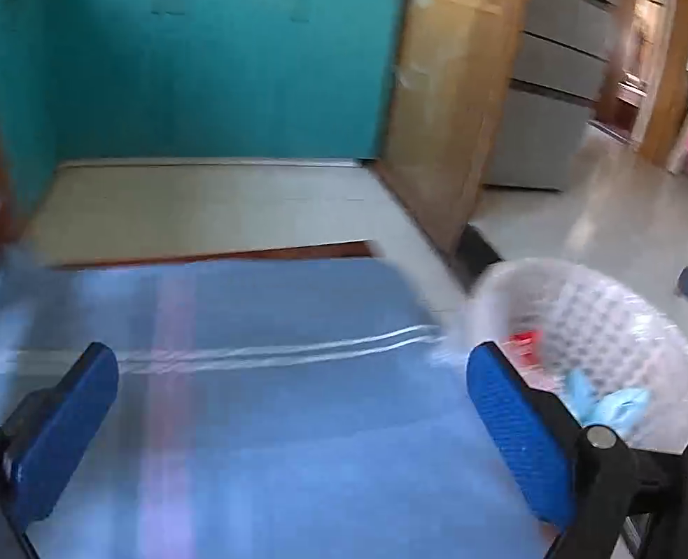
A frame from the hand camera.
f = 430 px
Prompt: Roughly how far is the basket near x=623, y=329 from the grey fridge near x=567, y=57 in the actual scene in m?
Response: approx. 1.564 m

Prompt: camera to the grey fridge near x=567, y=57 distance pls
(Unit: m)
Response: approx. 1.469 m

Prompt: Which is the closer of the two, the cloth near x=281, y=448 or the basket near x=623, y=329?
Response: the cloth

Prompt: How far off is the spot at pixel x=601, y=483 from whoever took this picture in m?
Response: approx. 0.061 m

